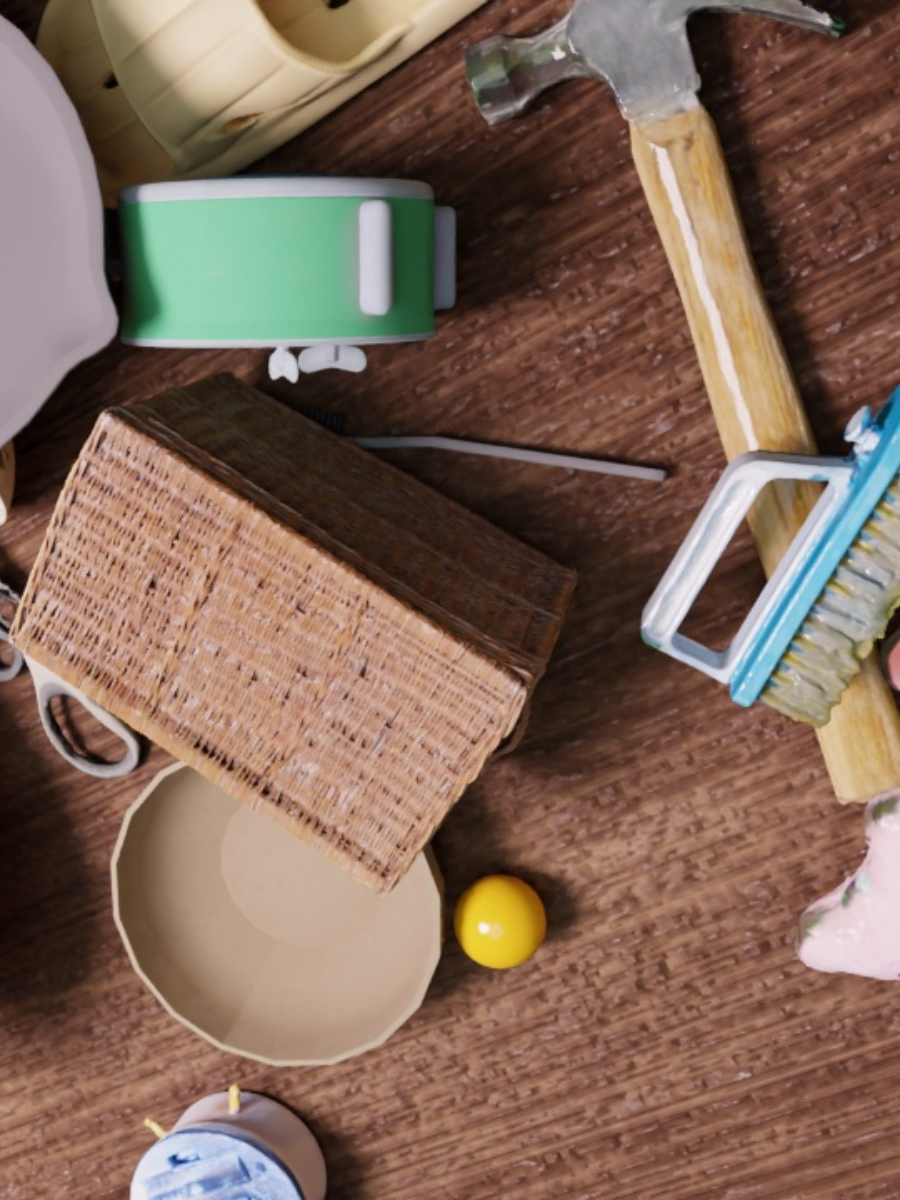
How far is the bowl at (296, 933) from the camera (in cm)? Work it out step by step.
Opposite edges: (109, 872), (428, 990)
Physical size ≈ 15.3 cm
Size in the image = √((428 − 109)² + (990 − 872)²) = 340 px
Focal length ≈ 1530 px
Depth = focal length × physical size ÷ size in the image = 1530 × 15.3 ÷ 340 = 68.8 cm
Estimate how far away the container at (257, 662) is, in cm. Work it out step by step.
Opposite edges: (68, 473), (515, 737)
Physical size ≈ 20.8 cm
Size in the image = √((515 − 68)² + (737 − 473)²) = 519 px
Depth = focal length × physical size ÷ size in the image = 1530 × 20.8 ÷ 519 = 61.3 cm
